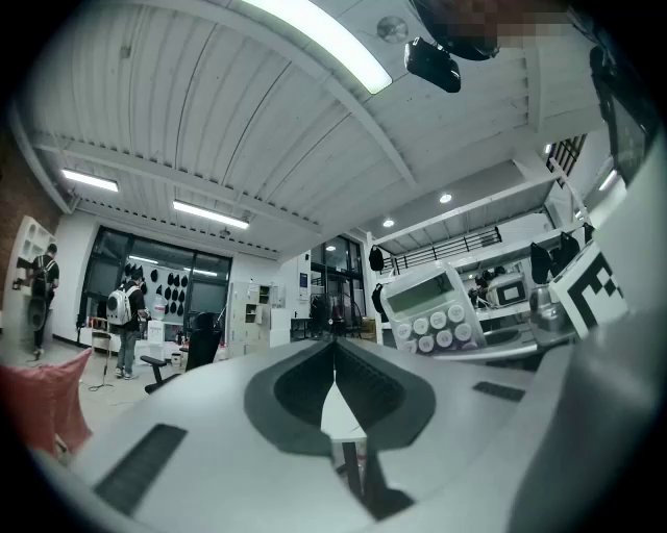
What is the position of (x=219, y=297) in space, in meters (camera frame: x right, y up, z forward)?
(-2.748, -0.822, 3.249)

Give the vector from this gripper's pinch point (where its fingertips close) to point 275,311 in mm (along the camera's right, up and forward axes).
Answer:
(-1358, -1086, 3342)

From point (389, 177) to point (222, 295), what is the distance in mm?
4233

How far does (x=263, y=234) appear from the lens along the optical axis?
3358 mm

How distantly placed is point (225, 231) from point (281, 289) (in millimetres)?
2183

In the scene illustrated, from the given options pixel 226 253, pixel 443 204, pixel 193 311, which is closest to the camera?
pixel 193 311

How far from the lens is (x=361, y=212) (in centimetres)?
254.5

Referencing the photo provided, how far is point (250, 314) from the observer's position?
311.5 centimetres

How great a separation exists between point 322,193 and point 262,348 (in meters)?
3.353

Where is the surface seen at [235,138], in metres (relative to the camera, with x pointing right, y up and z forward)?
(-1.079, 1.368, 1.277)

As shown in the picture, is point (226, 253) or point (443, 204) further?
point (443, 204)

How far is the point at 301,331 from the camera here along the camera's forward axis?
420.7 cm

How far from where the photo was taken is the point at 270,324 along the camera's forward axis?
10.881 ft

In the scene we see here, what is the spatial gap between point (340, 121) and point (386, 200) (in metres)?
1.322

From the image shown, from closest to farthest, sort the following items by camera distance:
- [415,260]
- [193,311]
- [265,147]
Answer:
[265,147]
[193,311]
[415,260]

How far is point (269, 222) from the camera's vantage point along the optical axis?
291.1cm

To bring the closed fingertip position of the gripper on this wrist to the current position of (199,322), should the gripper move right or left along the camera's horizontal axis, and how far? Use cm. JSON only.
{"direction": "left", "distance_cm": 104.0}

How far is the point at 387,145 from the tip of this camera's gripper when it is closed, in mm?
1837

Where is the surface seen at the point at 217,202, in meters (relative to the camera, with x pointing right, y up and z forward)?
(-1.934, 1.017, 2.166)

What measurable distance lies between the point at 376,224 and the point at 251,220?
18.797 feet

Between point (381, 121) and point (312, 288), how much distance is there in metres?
4.905

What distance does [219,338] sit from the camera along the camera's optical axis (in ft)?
3.792

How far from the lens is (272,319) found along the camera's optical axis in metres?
3.338

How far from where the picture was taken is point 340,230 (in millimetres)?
2935

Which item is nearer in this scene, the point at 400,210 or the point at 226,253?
the point at 226,253

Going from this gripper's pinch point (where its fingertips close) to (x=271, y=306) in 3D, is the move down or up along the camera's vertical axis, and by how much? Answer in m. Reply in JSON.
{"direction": "down", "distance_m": 0.964}

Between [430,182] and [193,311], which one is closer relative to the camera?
[430,182]
